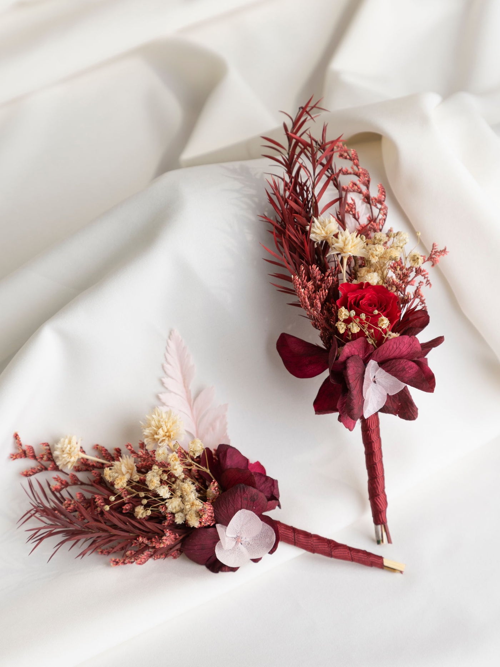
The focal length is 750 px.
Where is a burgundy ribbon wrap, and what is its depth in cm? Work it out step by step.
Pixel: (375, 471)
Endpoints: (369, 417), (390, 543)
Size in pixels = √((390 - 369)² + (543 - 417)²) = 128 px
True size ≈ 4.5 cm
Distance from the camera = focal length × true size / size in pixels = 750 × 4.5 / 128 = 26.4 cm
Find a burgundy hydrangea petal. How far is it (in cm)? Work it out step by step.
Pixel: (355, 387)
Endpoints: (355, 356), (355, 421)
Size in pixels = 421 - 356 = 65 px
True size ≈ 2.1 cm
Distance from the camera = focal length × true size / size in pixels = 750 × 2.1 / 65 = 24.2 cm
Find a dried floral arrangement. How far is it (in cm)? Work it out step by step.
Pixel: (347, 288)
Endpoints: (304, 108), (387, 538)
Size in pixels = √((387 - 304)² + (538 - 108)²) = 438 px
True size ≈ 15.3 cm
Distance from the camera = focal length × true size / size in pixels = 750 × 15.3 / 438 = 26.2 cm
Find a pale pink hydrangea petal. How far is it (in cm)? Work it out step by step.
Pixel: (243, 539)
Endpoints: (216, 556), (267, 525)
Size in pixels = √((267 - 216)² + (556 - 525)²) = 60 px
True size ≈ 1.9 cm
Distance from the camera = focal length × true size / size in pixels = 750 × 1.9 / 60 = 23.8 cm
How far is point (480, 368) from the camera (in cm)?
29.6
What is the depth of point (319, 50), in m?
0.350
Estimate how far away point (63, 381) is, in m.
0.268
